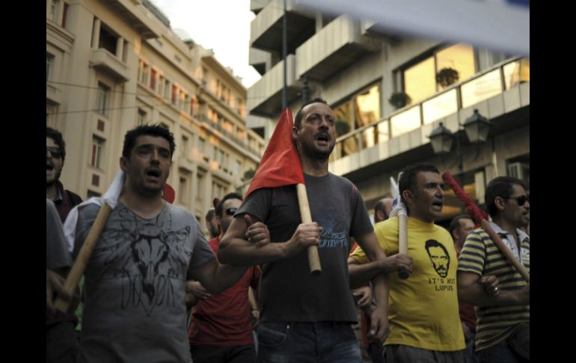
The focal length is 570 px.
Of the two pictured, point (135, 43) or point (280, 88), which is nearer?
point (135, 43)

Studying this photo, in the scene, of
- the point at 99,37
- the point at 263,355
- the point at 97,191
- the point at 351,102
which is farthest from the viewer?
the point at 351,102

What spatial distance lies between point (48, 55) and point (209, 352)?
5965mm

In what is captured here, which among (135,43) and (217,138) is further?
(217,138)

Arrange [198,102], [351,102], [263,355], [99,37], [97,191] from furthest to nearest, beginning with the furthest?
[198,102] → [351,102] → [97,191] → [99,37] → [263,355]

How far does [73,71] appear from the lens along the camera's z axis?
11.6 m

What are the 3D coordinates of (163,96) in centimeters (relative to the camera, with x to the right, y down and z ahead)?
(-555, -380, 2542)

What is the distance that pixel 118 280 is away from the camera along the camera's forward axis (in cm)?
281

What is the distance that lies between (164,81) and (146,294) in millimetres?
23254

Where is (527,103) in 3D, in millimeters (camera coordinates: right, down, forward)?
(4913, -1599, 11734)

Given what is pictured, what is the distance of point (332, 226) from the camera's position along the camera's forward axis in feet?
10.5

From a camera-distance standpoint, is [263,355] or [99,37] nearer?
[263,355]

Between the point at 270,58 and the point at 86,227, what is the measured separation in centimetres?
2177

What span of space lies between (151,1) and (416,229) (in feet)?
10.8

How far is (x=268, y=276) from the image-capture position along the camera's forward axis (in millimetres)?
3131

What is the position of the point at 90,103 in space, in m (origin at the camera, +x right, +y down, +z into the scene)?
(-5.27, -2.08, 15.26)

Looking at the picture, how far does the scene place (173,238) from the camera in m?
3.03

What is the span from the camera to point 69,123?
36.9ft

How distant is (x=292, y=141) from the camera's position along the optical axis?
11.4ft

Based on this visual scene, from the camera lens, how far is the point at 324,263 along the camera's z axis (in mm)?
3094

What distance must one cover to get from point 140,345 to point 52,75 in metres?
8.07

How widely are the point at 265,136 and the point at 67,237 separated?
22194mm

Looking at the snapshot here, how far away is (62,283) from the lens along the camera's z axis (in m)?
2.50
